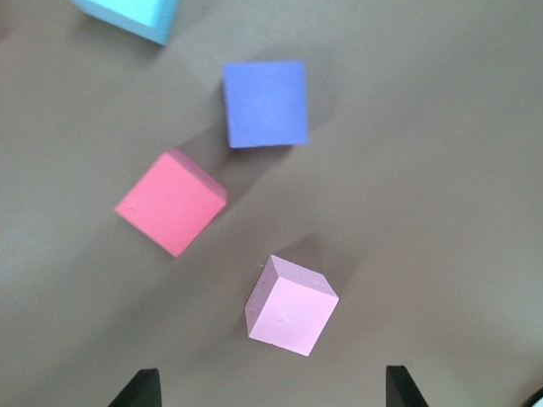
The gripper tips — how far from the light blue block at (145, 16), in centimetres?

About 24.3 cm

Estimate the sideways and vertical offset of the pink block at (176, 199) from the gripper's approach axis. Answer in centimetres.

Left 8.2 cm and up 7.2 cm

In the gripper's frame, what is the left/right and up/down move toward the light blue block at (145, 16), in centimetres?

Left 9.1 cm and up 19.4 cm

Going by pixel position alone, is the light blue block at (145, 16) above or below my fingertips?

Above

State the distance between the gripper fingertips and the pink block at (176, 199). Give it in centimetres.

About 17.6 cm

